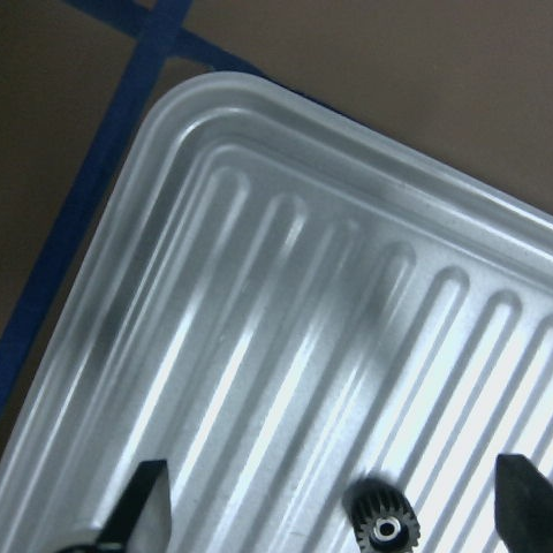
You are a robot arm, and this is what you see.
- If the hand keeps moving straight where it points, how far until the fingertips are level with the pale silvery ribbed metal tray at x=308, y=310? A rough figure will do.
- 1 inch
